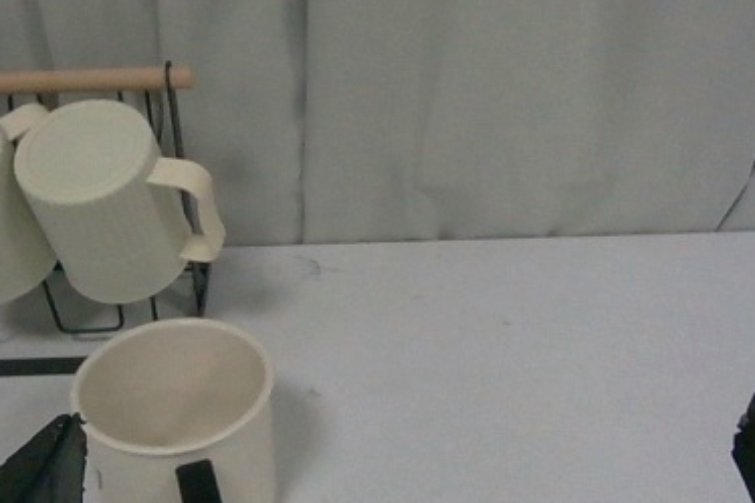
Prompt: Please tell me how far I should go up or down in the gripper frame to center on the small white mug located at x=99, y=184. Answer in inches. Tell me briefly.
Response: Shift 4 in down.

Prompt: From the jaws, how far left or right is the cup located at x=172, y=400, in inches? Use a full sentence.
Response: The lateral offset of the cup located at x=172, y=400 from the gripper fingertips is 3 in to the left.

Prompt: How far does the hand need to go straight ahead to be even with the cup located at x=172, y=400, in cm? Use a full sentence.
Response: The gripper's remaining advance to be level with the cup located at x=172, y=400 is 26 cm.

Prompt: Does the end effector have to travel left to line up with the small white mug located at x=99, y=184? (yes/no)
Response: Yes.

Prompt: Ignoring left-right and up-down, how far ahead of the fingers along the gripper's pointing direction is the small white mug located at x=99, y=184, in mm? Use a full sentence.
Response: Projected onto the approach axis, the distance from the fingertips to the small white mug located at x=99, y=184 comes to 292 mm.

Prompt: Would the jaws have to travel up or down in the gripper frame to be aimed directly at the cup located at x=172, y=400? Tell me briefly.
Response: Move the gripper down.

